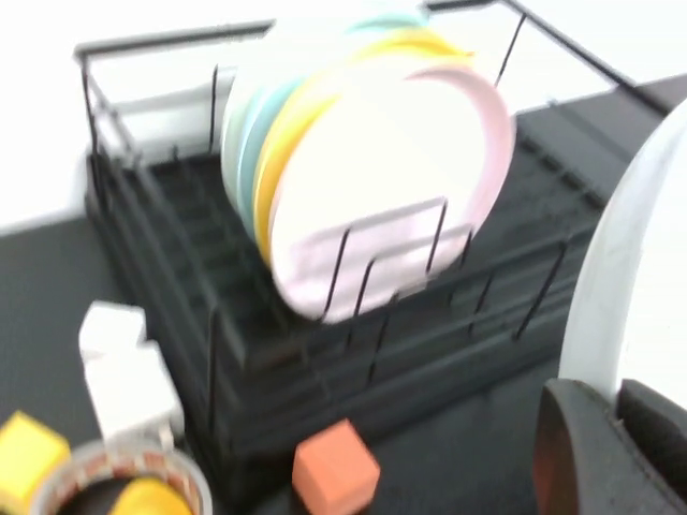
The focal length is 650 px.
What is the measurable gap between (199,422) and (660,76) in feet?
2.651

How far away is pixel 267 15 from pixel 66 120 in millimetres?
198

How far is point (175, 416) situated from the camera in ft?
1.363

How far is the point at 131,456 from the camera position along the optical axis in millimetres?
397

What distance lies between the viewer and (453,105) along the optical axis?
44.1cm

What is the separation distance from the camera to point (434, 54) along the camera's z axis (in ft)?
1.394

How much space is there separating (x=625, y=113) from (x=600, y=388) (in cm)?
76.8

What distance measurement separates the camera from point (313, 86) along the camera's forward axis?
0.404 metres

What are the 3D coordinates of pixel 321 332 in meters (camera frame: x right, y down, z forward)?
(-0.009, 0.034, 0.335)

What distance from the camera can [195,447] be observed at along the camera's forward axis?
423mm

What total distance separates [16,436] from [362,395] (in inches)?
8.52

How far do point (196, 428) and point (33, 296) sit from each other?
0.611ft

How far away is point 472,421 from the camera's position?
1.513 ft

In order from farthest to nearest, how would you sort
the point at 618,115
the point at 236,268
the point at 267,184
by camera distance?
the point at 618,115, the point at 236,268, the point at 267,184

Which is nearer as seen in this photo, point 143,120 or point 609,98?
point 143,120

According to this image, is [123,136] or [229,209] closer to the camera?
[123,136]

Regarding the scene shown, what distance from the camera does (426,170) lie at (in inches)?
18.28

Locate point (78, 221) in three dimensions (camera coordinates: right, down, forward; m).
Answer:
(-0.231, -0.039, 0.578)

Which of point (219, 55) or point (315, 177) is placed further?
point (219, 55)

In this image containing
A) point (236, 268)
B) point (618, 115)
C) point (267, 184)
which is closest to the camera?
point (267, 184)

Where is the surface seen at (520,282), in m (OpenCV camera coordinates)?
(0.154, 0.014, 0.553)

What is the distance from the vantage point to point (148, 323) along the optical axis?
1.575 feet

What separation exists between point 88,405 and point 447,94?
31.9 cm
